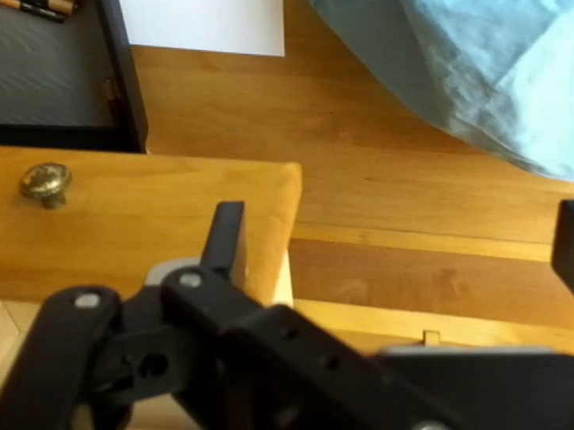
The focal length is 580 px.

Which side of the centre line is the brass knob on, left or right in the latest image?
left

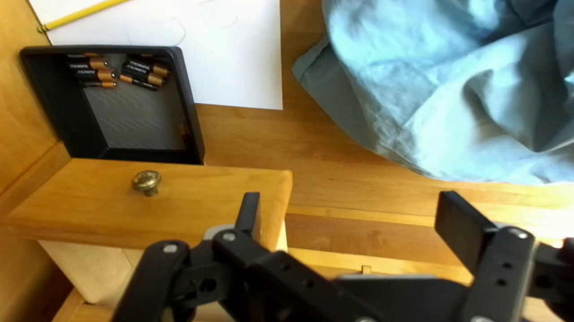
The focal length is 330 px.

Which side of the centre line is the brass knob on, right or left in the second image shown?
left

